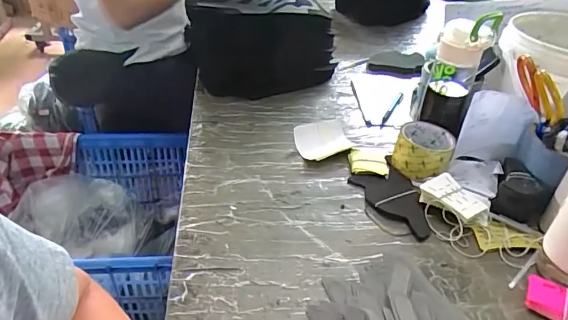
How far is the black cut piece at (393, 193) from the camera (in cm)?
65.4
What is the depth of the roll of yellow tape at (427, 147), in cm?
70.1
